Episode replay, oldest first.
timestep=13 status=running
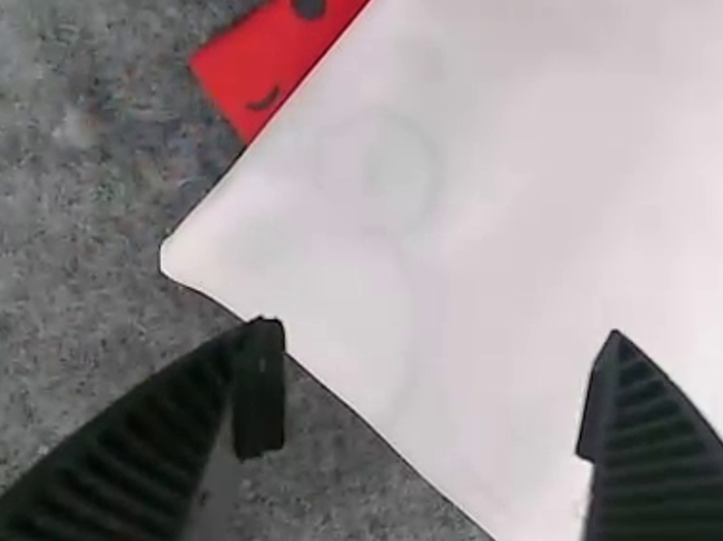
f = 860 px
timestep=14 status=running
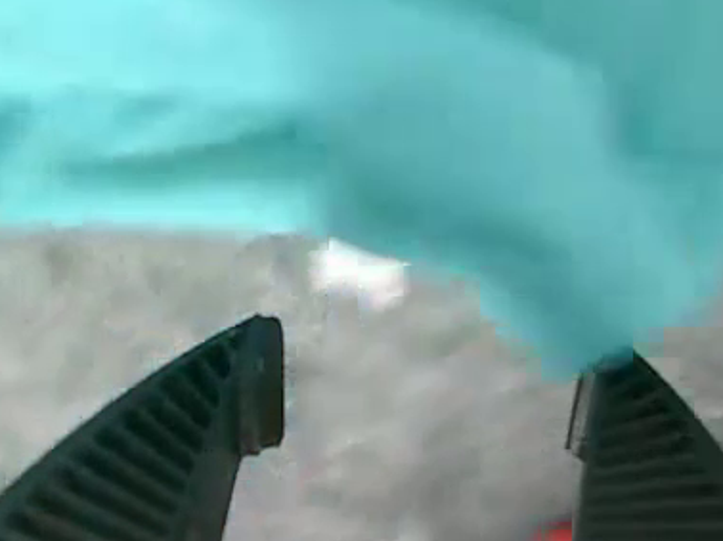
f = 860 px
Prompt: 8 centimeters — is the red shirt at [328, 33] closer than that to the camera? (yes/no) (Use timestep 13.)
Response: no

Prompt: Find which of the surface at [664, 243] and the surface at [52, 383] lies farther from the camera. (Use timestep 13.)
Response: The surface at [52, 383] is farther.

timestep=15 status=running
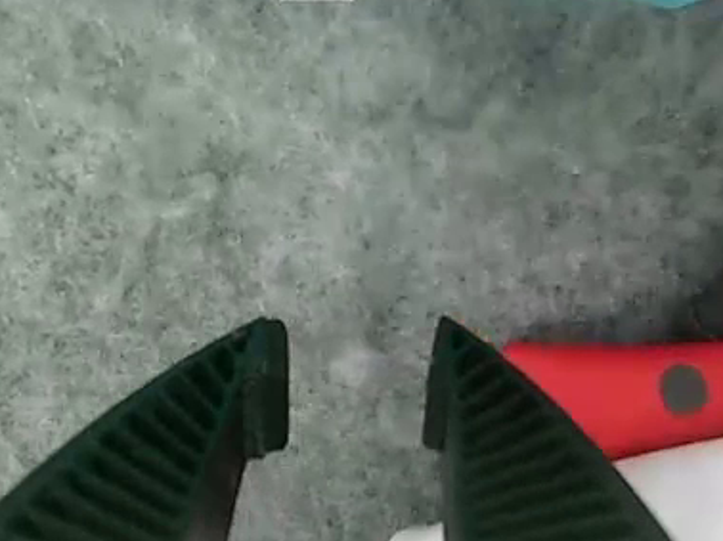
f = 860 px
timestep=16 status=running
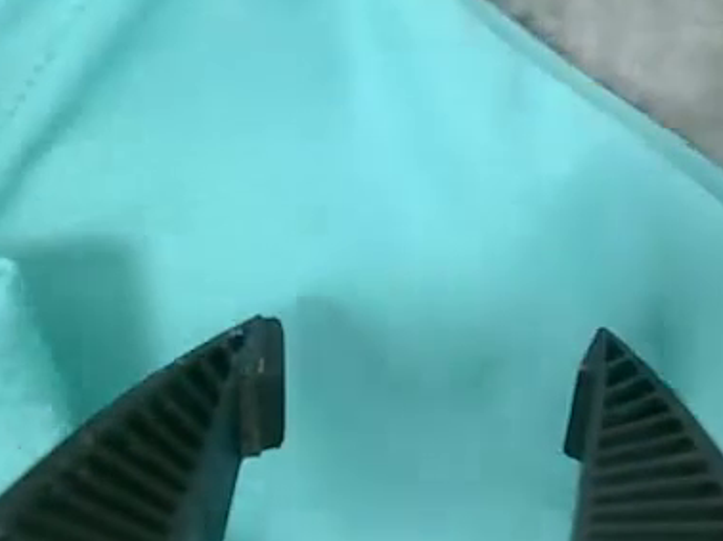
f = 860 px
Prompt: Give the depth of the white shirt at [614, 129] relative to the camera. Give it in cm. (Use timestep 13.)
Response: That's 18.4 centimeters.

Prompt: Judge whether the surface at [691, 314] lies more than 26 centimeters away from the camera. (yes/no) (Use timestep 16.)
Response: no

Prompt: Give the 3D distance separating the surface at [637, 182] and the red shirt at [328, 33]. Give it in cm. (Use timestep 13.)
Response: About 7.5 centimeters, straight-line.

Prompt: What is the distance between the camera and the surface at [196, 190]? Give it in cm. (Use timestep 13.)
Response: Its depth is about 21.9 centimeters.

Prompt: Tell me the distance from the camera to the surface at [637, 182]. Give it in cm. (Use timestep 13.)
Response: It's about 18.8 centimeters away.

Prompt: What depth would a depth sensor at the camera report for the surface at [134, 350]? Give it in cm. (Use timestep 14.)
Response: 18.1 centimeters from the camera.

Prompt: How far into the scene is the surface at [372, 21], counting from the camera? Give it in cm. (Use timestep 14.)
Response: Maybe 12.9 centimeters.

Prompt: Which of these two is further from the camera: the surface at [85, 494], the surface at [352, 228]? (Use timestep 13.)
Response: I think the surface at [352, 228].

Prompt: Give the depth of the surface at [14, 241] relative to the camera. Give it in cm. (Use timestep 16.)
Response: Estimated at 14.0 centimeters.

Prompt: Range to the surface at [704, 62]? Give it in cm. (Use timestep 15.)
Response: It's 16.7 centimeters away.

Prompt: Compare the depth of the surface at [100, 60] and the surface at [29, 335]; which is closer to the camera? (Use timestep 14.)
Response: Pretty sure it's the surface at [100, 60].

